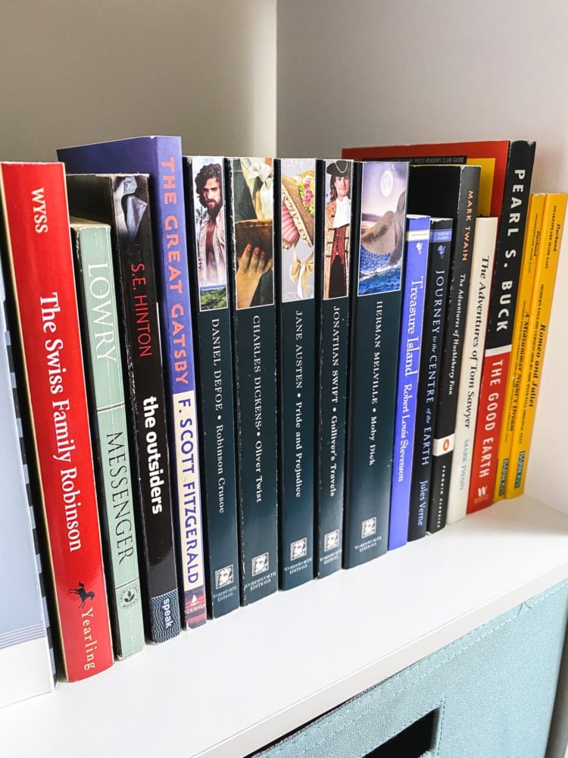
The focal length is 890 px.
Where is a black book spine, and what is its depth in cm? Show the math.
Position in the image: (139, 379)
Endpoints: (117, 178), (170, 637)
Size in pixels = √((170 - 117)² + (637 - 178)²) = 462 px
Physical size ≈ 19.5 cm
Distance from the camera = focal length × physical size / size in pixels = 890 × 19.5 / 462 = 37.6 cm
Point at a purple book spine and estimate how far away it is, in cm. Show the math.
Position in the image: (409, 377)
Endpoints: (391, 549), (418, 217)
Size in pixels = √((418 - 391)² + (549 - 217)²) = 333 px
Physical size ≈ 17.0 cm
Distance from the camera = focal length × physical size / size in pixels = 890 × 17.0 / 333 = 45.4 cm
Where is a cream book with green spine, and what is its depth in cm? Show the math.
Position in the image: (110, 430)
Endpoints: (88, 221), (128, 655)
Size in pixels = √((128 - 88)² + (655 - 221)²) = 436 px
Physical size ≈ 18.2 cm
Distance from the camera = focal length × physical size / size in pixels = 890 × 18.2 / 436 = 37.2 cm
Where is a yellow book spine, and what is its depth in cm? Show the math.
Position in the image: (518, 338)
Endpoints: (497, 499), (538, 195)
Size in pixels = √((538 - 497)² + (499 - 195)²) = 307 px
Physical size ≈ 16.8 cm
Distance from the camera = focal length × physical size / size in pixels = 890 × 16.8 / 307 = 48.7 cm
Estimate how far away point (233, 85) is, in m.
0.594
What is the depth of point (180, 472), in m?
0.397
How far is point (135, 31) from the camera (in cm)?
53.9
